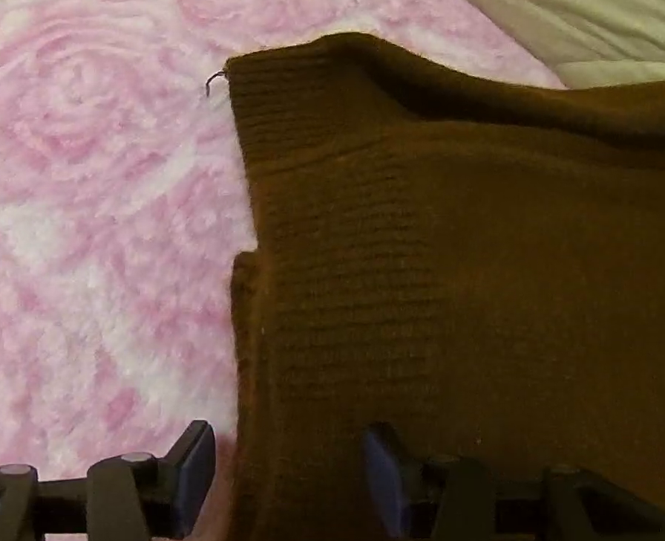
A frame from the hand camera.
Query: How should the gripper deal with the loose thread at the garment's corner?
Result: Avoid snagging or pulling it
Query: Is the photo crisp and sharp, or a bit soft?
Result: The photo is a bit soft, with fine details slightly blurred.
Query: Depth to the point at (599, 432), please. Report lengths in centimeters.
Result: roughly 16.9 cm
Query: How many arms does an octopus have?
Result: An octopus has eight arms.
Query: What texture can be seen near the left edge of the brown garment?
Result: Ribbed knit lines
